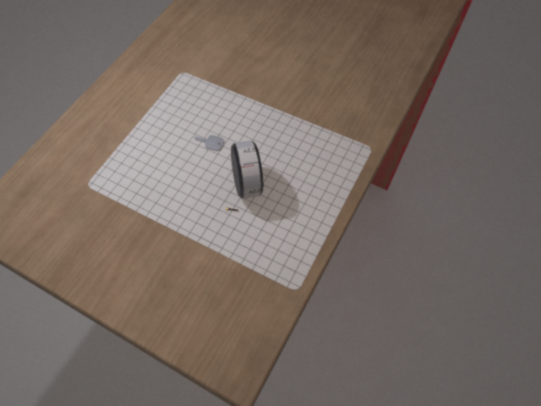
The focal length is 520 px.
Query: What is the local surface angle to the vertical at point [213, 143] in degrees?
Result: 90 degrees
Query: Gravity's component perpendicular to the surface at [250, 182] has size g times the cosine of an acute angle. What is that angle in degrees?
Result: 62 degrees
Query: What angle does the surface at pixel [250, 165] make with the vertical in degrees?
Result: 62 degrees
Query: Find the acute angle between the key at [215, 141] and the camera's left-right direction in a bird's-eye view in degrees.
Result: 18 degrees
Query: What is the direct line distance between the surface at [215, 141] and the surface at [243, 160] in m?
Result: 0.134 m
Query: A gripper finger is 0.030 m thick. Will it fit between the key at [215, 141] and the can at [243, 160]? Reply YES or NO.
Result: YES
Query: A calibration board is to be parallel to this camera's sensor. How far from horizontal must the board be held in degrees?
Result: 32 degrees
